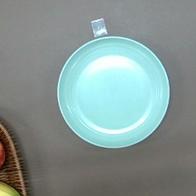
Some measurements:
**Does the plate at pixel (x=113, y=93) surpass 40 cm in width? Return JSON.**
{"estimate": false}

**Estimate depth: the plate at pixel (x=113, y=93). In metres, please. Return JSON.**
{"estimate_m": 0.569}

